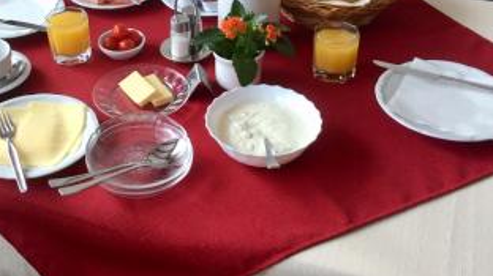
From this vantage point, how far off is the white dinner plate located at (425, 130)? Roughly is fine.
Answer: 1148 mm.
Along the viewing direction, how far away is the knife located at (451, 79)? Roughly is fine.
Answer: 1224 mm.
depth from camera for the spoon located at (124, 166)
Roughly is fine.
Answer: 1109 mm.
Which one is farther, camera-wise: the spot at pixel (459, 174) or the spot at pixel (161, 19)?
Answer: The spot at pixel (161, 19).
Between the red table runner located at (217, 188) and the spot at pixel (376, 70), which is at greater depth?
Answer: The spot at pixel (376, 70).
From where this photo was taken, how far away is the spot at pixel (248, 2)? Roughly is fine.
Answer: 1289 mm.
